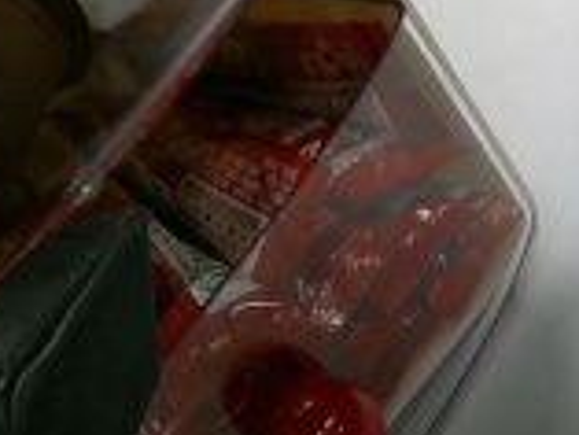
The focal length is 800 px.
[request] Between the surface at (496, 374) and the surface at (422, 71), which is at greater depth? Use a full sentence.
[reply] Given the surface at (496, 374) and the surface at (422, 71), the farther one from the lens is the surface at (496, 374).
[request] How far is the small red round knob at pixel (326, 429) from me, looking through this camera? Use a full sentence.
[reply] The distance from the camera to the small red round knob at pixel (326, 429) comes out to 4.5 inches.
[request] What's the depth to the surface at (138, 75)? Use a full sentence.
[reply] The surface at (138, 75) lies at roughly 4.1 inches from the camera.
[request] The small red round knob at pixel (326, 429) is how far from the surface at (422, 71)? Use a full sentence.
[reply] In the real scene, the surface at (422, 71) and the small red round knob at pixel (326, 429) are separated by 2.4 inches, point to point.
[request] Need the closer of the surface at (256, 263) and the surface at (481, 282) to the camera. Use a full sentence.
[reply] Between the surface at (256, 263) and the surface at (481, 282), the one that comes first in depth is the surface at (256, 263).
